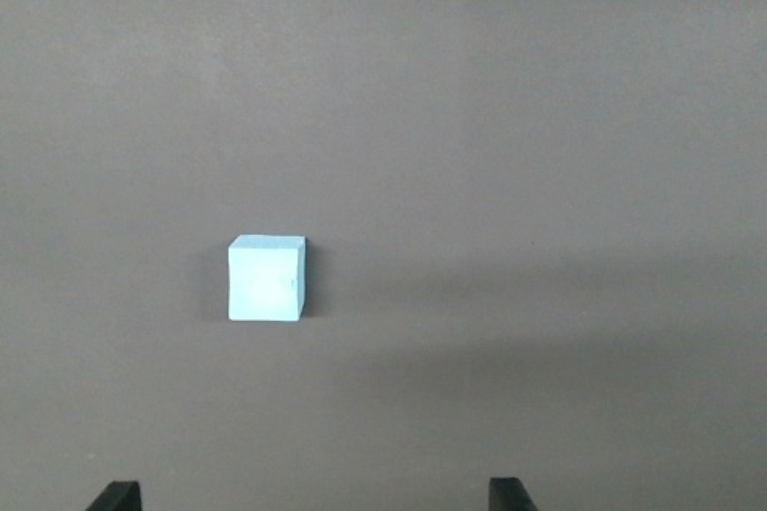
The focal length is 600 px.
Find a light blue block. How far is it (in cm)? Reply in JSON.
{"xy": [264, 263], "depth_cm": 48.1}
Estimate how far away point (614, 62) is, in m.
0.496
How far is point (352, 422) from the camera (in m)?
0.587
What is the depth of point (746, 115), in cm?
50.6
